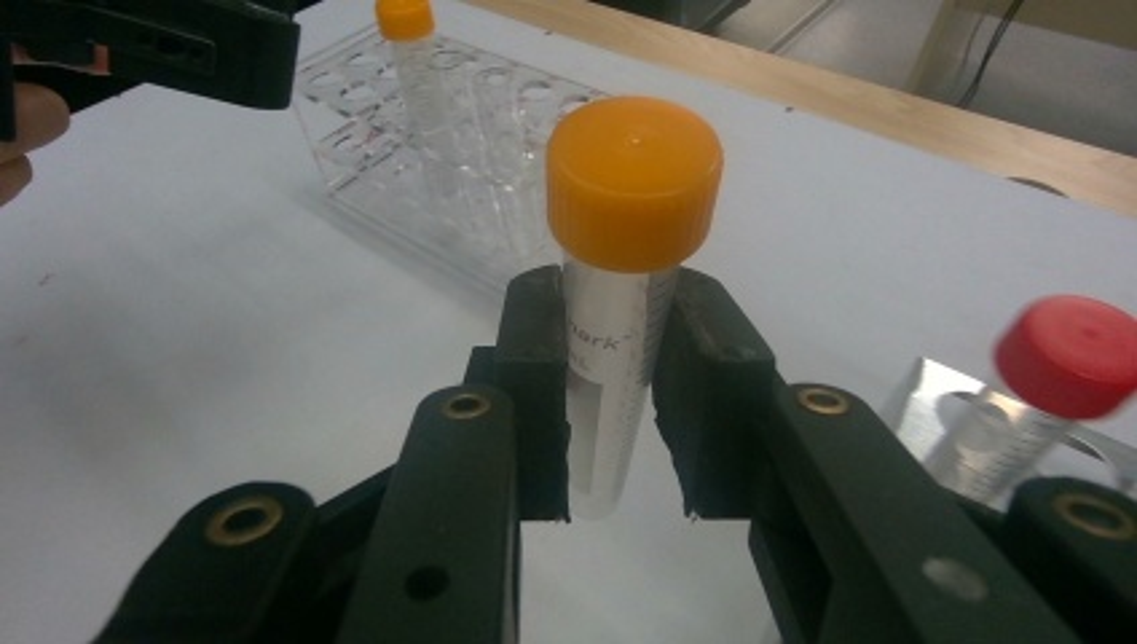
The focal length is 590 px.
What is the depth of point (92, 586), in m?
0.20
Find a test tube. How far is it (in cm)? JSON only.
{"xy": [634, 162], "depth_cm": 5.7}
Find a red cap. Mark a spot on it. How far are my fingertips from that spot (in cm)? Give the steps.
Where the fingertips would meet: at (613, 355), depth ~ 11.2 cm
Red cap: at (1068, 347), depth ~ 9.9 cm
Ahead = object depth - fingertip depth = 9.9 - 11.2 = -1.3 cm
Right of the fingertips ~ 7.7 cm
Down from the fingertips ~ -0.2 cm
Total distance = sqrt(ahead**2 + right**2 + down**2) = sqrt((-1.3)**2 + 7.7**2 + (-0.2)**2) = 7.8 cm
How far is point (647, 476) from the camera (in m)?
0.23
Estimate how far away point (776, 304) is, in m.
0.28
